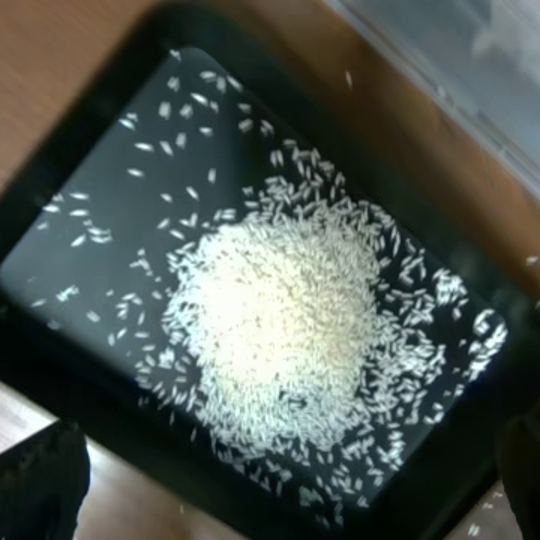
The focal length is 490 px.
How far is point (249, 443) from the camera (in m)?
0.281
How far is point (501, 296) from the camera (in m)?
0.283
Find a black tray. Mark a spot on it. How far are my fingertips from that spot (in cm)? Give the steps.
Where the fingertips would meet: pixel (284, 443), depth ≈ 9.5 cm
Black tray: pixel (57, 369), depth ≈ 25.2 cm
Forward = object depth - fingertip depth = 25.2 - 9.5 = 15.7 cm
Right of the fingertips ≈ -12.0 cm
Down from the fingertips ≈ 1.8 cm
Distance = √(forward² + right² + down²) = √(15.7² + (-12.0)² + 1.8²) = 19.8 cm
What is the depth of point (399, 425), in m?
0.295
